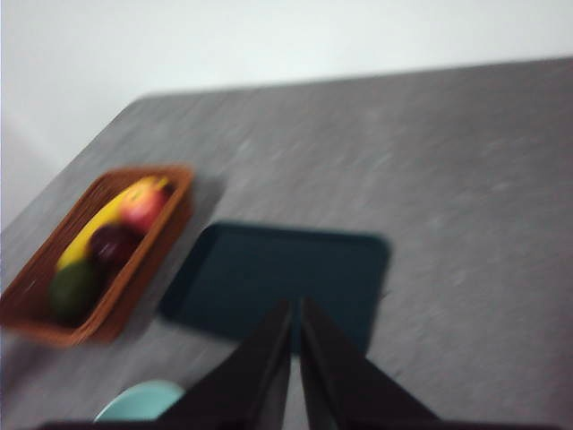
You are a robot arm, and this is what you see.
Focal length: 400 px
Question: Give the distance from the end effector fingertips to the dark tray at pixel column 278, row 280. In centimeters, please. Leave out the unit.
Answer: 35.7

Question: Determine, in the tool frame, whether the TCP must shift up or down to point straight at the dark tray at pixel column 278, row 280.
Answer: down

